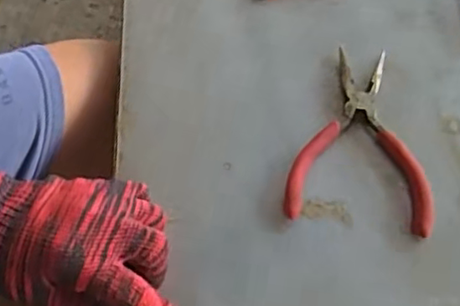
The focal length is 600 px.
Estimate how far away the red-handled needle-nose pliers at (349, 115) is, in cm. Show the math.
Edge pixels: (340, 48), (425, 239)
Physical span parallel to the image plane: about 15.6 cm
Span in pixels = sqrt((425 - 340)^2 + (239 - 48)^2) = 209 px
Distance = focal length * physical span / span in pixels = 600 * 15.6 / 209 = 44.8 cm
